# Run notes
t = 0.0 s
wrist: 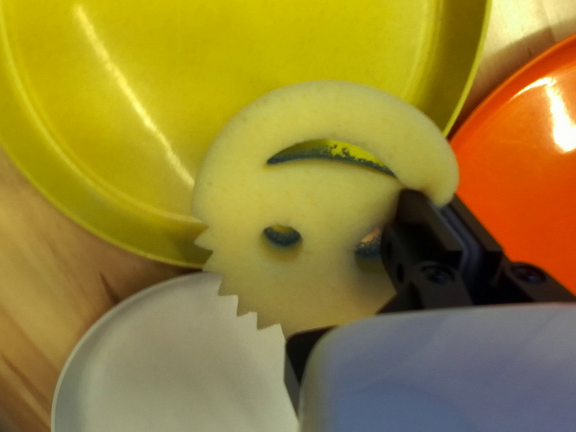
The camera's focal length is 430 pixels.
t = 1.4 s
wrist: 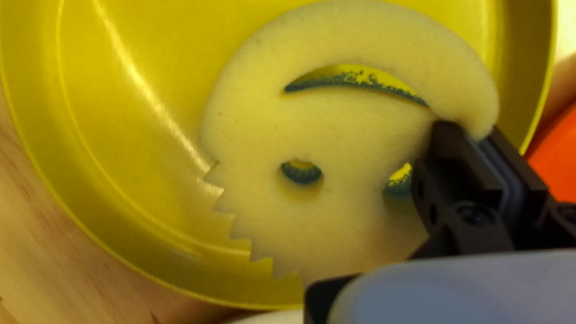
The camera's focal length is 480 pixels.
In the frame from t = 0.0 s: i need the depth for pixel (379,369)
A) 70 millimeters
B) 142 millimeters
A) 70 millimeters
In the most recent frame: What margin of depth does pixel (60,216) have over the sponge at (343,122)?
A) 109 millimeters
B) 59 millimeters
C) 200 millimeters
A) 109 millimeters
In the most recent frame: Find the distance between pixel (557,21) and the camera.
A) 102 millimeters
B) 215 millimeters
B) 215 millimeters
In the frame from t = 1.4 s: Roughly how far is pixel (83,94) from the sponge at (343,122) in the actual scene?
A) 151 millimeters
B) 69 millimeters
A) 151 millimeters
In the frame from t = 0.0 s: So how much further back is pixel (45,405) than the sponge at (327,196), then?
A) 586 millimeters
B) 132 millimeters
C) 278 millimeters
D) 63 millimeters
B) 132 millimeters
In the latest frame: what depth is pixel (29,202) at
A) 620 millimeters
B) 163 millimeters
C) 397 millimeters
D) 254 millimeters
D) 254 millimeters
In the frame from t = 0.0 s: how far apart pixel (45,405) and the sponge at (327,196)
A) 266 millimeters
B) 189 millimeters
A) 266 millimeters
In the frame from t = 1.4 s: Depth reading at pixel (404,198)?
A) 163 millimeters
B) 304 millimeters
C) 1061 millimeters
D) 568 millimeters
A) 163 millimeters
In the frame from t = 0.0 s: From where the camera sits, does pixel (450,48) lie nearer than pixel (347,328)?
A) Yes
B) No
B) No
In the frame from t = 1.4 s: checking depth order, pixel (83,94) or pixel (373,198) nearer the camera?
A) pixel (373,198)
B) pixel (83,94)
A) pixel (373,198)
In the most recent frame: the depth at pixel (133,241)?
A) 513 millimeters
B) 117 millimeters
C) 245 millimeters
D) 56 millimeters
C) 245 millimeters
